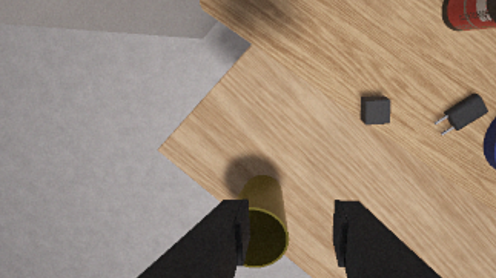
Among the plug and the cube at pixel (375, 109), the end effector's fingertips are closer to the cube.
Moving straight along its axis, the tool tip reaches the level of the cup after 26 cm.
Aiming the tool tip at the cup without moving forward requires 4 cm to the left and 17 cm down.
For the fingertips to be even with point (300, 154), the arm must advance 29 cm.
